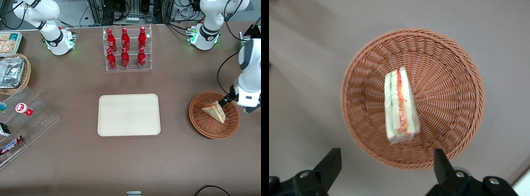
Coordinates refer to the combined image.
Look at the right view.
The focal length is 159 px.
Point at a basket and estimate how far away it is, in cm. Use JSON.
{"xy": [461, 74], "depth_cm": 32.0}
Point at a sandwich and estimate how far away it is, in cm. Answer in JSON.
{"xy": [400, 106], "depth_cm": 28.5}
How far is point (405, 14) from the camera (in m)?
0.350
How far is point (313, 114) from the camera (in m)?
0.415
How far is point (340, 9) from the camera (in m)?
0.367
